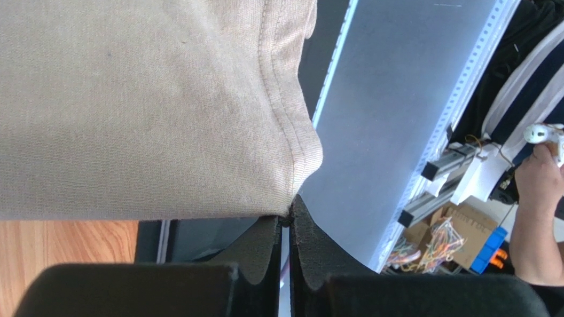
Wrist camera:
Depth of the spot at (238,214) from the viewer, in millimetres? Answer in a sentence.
The spot at (238,214) has a depth from the camera of 125mm.

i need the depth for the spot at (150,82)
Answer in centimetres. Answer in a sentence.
The spot at (150,82) sits 12.5cm from the camera.

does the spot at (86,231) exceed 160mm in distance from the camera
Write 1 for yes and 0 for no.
1

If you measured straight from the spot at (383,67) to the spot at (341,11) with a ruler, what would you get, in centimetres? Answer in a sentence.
distance from the spot at (383,67) to the spot at (341,11) is roughly 10.5cm

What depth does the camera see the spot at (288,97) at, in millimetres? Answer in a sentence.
The z-distance from the camera to the spot at (288,97) is 148mm.

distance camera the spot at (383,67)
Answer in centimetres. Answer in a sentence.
Measured from the camera, the spot at (383,67) is 34.7cm away.

